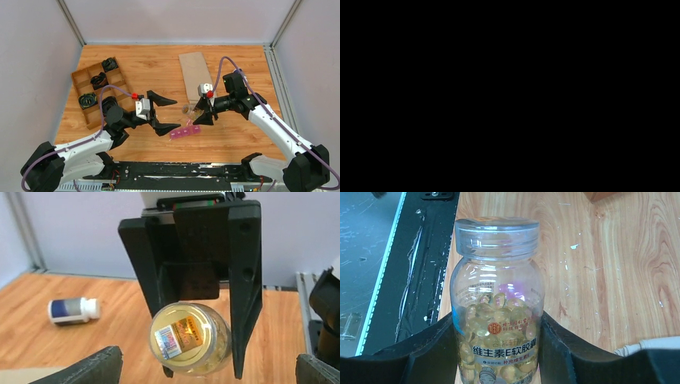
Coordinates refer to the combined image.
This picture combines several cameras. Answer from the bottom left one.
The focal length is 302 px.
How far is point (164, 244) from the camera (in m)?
0.234
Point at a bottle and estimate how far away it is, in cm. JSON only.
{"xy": [188, 338], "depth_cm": 17.5}
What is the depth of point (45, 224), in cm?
80.8
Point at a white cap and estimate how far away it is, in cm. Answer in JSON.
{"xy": [93, 308], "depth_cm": 59.2}
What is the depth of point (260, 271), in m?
0.232
